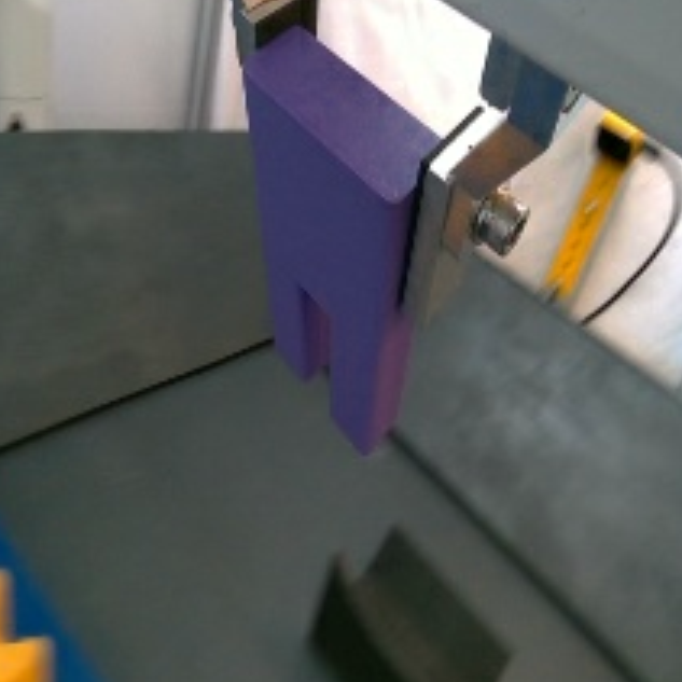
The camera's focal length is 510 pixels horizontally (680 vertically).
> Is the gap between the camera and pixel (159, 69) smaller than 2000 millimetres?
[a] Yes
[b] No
[a] Yes
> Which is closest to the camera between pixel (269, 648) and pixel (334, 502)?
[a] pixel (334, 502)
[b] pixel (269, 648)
[b] pixel (269, 648)
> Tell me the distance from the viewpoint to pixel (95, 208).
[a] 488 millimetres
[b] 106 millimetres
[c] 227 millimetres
[a] 488 millimetres
